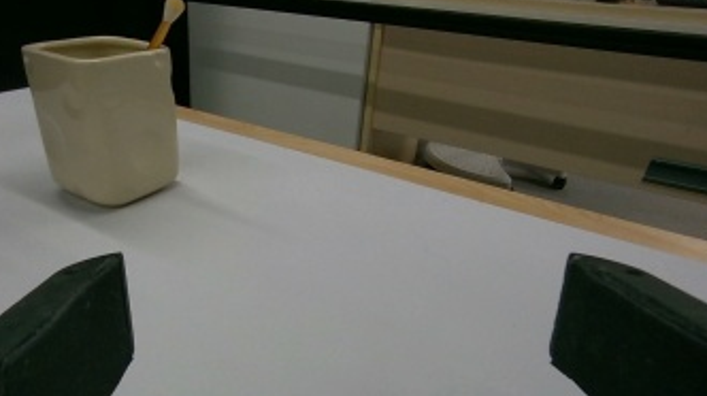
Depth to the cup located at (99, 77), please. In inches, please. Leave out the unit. 11.5
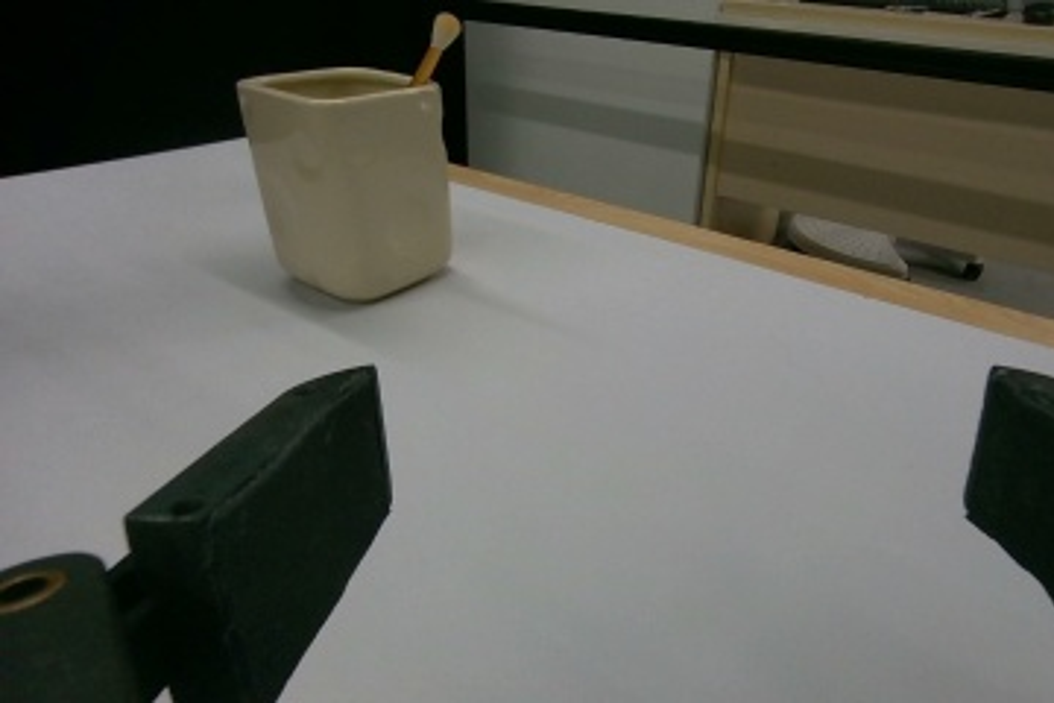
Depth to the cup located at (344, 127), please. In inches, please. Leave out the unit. 11.6
